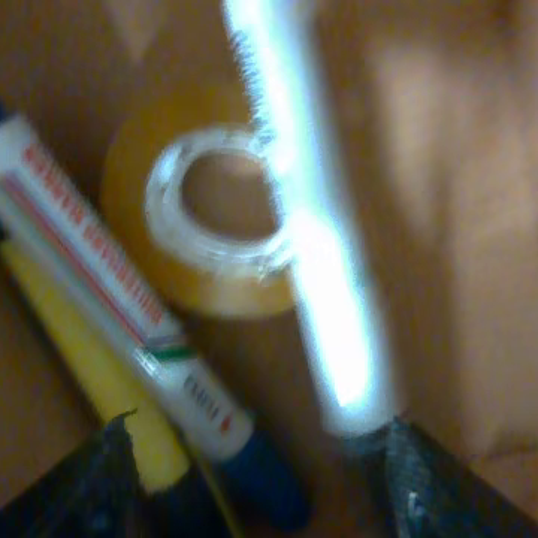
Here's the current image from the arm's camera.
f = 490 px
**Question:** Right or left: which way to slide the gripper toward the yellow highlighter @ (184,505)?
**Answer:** Left.

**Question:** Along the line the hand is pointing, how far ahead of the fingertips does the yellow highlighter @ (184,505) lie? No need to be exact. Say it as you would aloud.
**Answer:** Twenty-one millimetres.

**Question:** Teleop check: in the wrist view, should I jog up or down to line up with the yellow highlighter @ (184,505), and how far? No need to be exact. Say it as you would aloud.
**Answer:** Down by forty-three millimetres.

